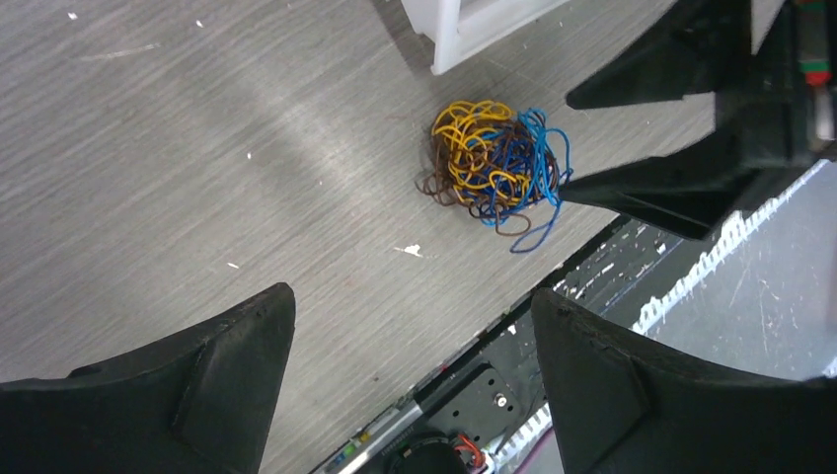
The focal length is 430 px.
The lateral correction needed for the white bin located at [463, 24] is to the right.
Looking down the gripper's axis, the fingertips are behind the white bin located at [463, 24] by 16.3 cm.
